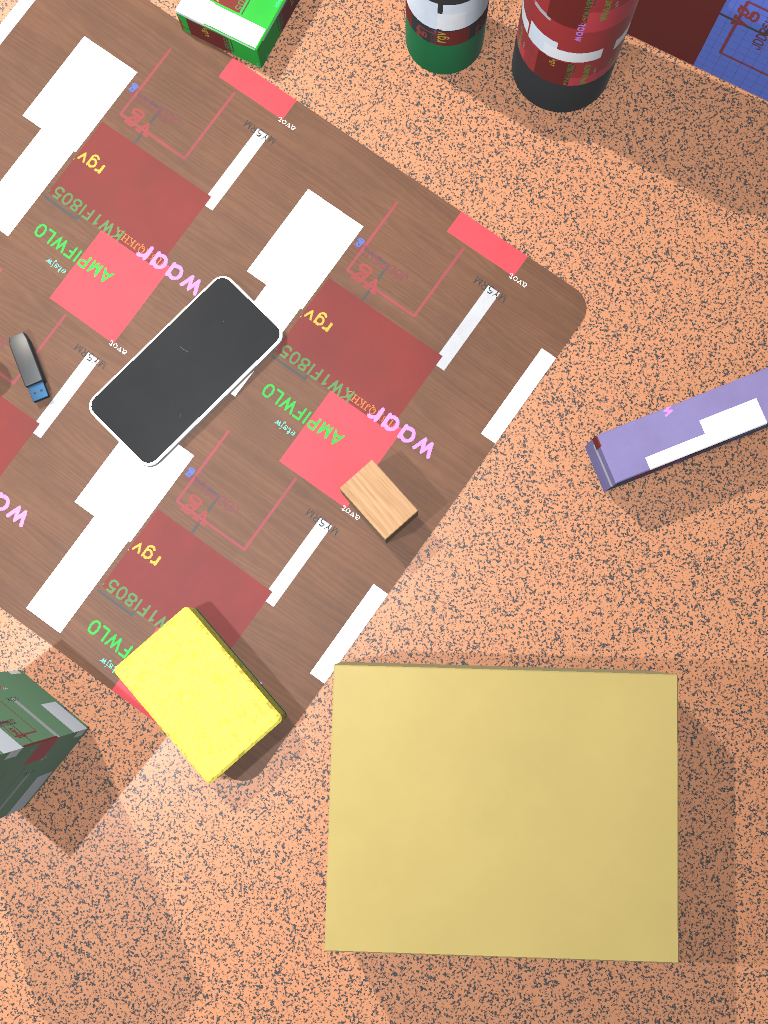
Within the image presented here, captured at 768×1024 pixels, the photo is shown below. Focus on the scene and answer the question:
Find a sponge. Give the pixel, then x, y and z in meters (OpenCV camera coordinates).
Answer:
(200, 693), at (-0.126, 0.125, 0.737)

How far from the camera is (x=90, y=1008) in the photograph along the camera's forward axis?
2.449 ft

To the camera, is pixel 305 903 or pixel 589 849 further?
pixel 305 903

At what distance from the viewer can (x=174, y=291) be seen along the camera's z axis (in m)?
0.802

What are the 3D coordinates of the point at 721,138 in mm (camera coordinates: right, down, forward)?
(255, -282, 809)

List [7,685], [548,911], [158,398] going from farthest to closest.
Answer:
[158,398] → [7,685] → [548,911]

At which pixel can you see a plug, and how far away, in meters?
(29, 366), 0.787 meters

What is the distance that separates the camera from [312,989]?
74.5cm

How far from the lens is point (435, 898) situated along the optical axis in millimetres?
673

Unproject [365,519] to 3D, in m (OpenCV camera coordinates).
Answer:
(-0.013, 0.005, 0.767)

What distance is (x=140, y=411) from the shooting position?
0.784 m

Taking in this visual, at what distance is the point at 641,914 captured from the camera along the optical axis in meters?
0.670

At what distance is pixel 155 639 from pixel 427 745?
0.204 meters

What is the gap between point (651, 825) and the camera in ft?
2.217

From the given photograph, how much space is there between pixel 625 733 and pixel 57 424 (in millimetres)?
459

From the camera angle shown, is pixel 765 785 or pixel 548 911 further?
pixel 765 785

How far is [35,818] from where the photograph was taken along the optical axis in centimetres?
76.2

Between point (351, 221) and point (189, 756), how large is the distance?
0.407m

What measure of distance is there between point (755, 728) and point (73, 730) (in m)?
0.477
